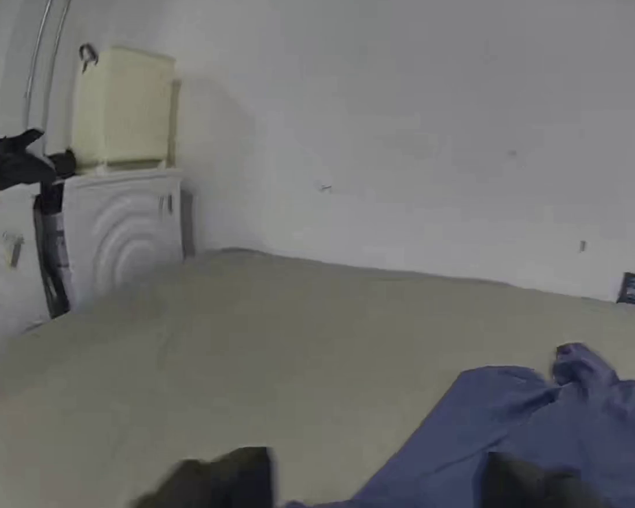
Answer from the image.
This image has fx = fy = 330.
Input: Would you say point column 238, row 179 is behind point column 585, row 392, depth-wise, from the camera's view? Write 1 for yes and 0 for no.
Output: 1
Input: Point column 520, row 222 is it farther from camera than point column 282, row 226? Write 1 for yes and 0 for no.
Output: 0
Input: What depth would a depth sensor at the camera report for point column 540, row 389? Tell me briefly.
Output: That's 38 centimetres.
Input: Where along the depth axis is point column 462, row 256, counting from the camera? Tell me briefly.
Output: Close to 109 centimetres.
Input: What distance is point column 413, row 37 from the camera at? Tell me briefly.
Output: About 101 centimetres.
